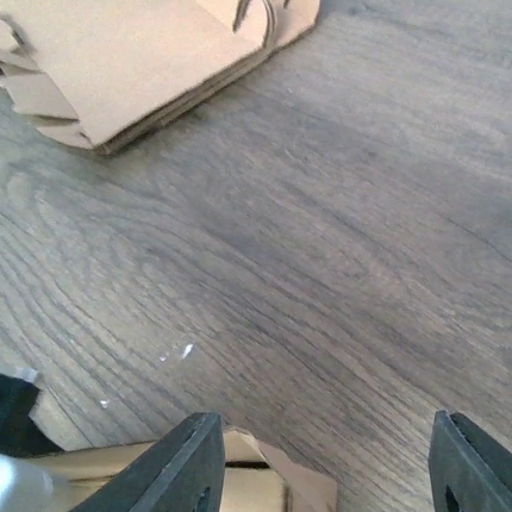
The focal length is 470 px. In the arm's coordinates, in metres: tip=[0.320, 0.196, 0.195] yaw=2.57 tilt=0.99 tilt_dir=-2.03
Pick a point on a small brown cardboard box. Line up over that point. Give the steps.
Small brown cardboard box: at (278, 507)
Going straight down, the gripper lands at: (382, 508)
Error right in the image: about -0.033 m
Error up in the image: about -0.007 m
Image right, in the arm's axes = (cos(yaw), sin(yaw)) = (cos(2.57), sin(2.57)) = (-0.841, 0.541)
Image up, in the arm's axes = (-sin(yaw), cos(yaw)) = (-0.541, -0.841)
Move = error right * image right + error up * image up = -0.033 * (-0.841, 0.541) + (-0.007) * (-0.541, -0.841) = (0.032, -0.012) m
Target = tip + move = (0.320, 0.196) + (0.032, -0.012) = (0.352, 0.184) m
Distance to move = sqrt(0.032^2 + (-0.012)^2) = 0.034 m
Already lined up (within 0.02 m)? 0.034 >= 0.02, so no
